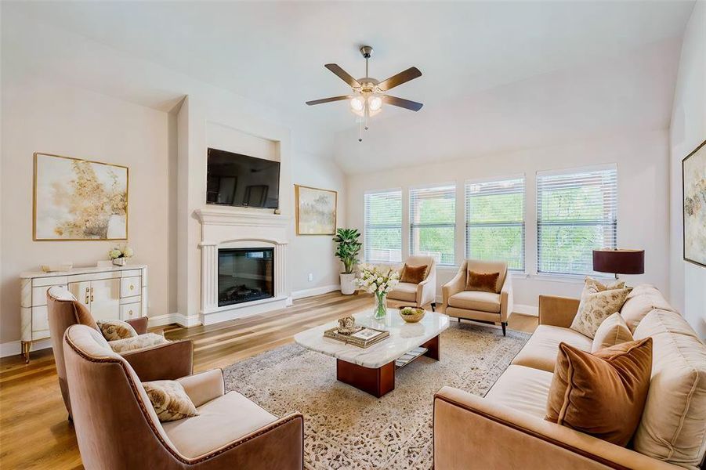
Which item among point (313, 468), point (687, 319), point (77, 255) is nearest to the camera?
point (313, 468)

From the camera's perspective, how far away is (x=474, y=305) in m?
4.00

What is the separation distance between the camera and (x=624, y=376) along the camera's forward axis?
1.11 metres

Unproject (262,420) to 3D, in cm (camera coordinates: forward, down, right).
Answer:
(139, 83, -41)

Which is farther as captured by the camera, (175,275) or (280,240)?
(280,240)

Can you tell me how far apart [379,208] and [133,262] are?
4554 mm

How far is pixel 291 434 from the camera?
1194 millimetres

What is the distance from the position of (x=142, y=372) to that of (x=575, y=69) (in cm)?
505

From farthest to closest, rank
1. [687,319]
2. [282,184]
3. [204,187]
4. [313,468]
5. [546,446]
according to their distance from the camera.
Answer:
[282,184] → [204,187] → [687,319] → [313,468] → [546,446]

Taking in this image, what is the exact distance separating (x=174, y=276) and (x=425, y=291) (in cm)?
371

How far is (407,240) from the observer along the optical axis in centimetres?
645

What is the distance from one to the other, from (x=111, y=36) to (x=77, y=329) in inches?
141

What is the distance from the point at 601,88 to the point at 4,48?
658 cm

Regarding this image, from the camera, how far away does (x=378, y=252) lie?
695 cm

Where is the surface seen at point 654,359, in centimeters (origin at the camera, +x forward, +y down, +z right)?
(128, 51, 124)

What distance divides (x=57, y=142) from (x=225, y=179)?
1.86 metres

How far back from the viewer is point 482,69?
12.4 feet

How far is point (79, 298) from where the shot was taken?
342 centimetres

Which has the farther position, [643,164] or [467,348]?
[643,164]

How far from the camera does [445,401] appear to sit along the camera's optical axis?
1.30 m

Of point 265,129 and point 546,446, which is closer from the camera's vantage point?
point 546,446

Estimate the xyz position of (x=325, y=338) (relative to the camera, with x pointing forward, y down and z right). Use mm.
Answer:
(2613, 872, -230)

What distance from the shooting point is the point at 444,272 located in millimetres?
5859
